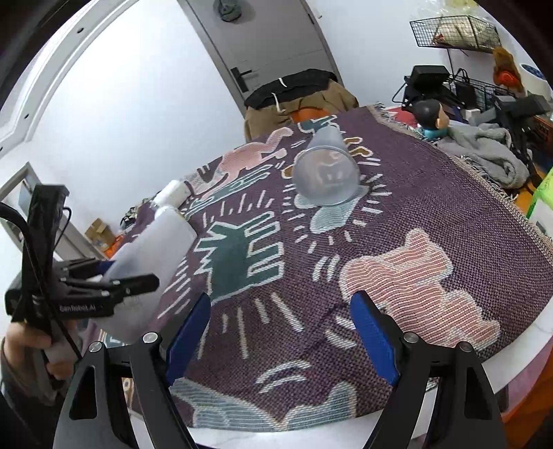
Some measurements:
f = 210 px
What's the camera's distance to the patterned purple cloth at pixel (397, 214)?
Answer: 21.9 cm
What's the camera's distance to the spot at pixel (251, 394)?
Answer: 15.3 cm
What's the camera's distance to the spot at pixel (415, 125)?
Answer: 34.9 cm
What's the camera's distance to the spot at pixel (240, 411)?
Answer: 14.2 cm
